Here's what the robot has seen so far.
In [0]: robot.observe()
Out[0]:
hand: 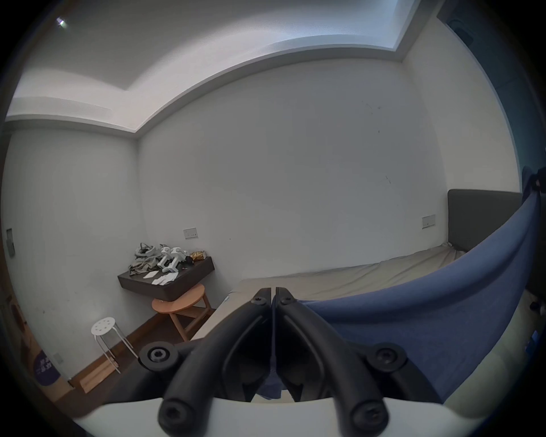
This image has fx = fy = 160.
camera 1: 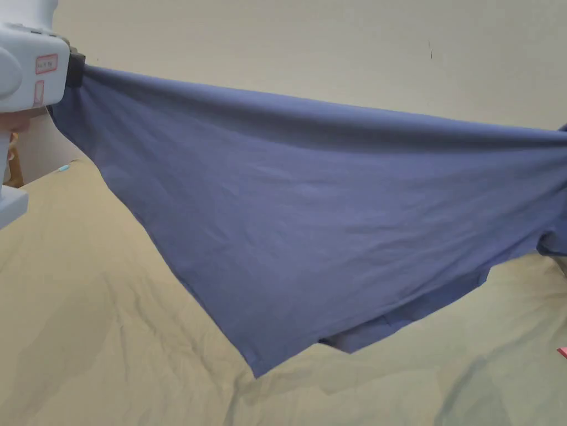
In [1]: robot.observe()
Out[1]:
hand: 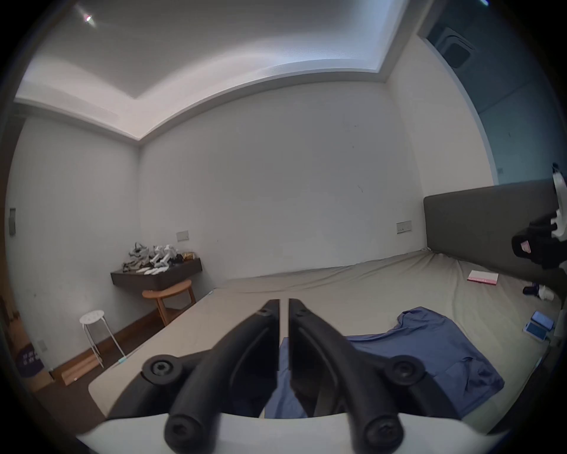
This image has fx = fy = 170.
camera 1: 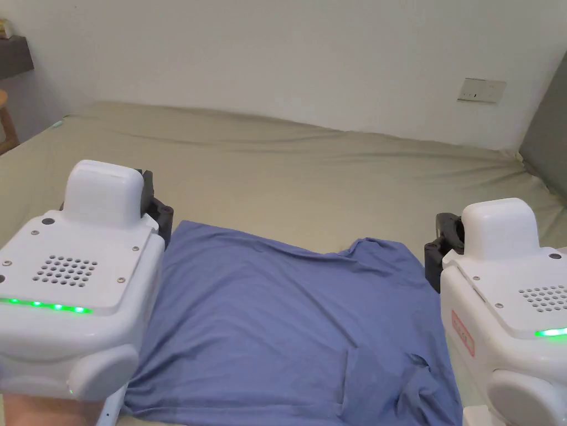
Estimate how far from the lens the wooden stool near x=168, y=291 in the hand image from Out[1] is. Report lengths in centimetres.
98

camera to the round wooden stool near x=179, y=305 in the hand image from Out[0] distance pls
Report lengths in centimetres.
86

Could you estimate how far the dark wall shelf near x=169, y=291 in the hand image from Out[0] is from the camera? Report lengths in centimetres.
90

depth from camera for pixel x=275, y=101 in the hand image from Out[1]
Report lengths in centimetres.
136

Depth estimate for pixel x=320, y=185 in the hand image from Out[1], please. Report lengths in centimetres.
137

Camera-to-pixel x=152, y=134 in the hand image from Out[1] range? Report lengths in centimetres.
146

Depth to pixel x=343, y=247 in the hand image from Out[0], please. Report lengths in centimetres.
116

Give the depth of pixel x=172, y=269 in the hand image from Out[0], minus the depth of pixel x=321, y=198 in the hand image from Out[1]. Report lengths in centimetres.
-31

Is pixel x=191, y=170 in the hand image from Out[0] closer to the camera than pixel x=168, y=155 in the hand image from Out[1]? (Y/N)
Y

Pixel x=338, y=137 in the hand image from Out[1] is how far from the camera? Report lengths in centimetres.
132

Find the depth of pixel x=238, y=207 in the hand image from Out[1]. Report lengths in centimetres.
147

